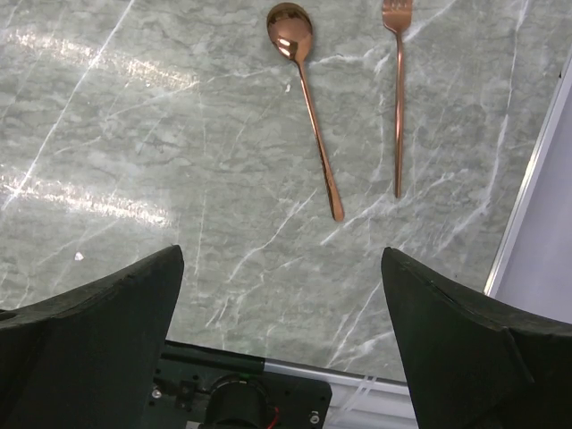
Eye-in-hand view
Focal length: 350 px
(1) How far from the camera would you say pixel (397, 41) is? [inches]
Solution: Relative to the camera, pixel (397, 41) sits at a depth of 12.9 inches.
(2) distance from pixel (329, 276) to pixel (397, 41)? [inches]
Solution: The distance of pixel (329, 276) from pixel (397, 41) is about 9.4 inches.
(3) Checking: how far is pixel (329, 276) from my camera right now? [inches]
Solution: The camera's distance to pixel (329, 276) comes out to 14.6 inches.
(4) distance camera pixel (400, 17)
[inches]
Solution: Looking through the camera, pixel (400, 17) is about 12.7 inches away.
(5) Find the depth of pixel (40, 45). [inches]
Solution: In camera coordinates, pixel (40, 45) has a depth of 12.1 inches.
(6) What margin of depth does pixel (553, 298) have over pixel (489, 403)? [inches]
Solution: The difference in camera distance, pixel (553, 298) minus pixel (489, 403), is 11.7 inches.
